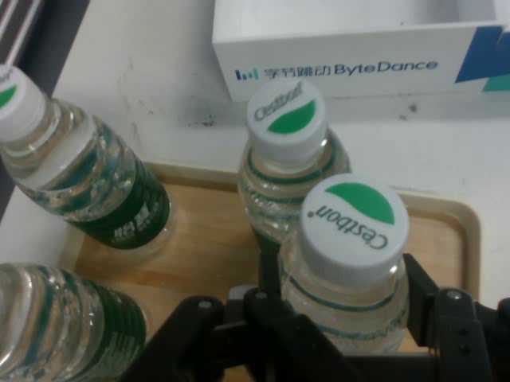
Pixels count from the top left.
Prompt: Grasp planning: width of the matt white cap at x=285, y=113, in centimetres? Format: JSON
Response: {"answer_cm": 3.0}

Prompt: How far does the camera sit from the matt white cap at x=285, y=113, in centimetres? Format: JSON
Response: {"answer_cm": 18.3}

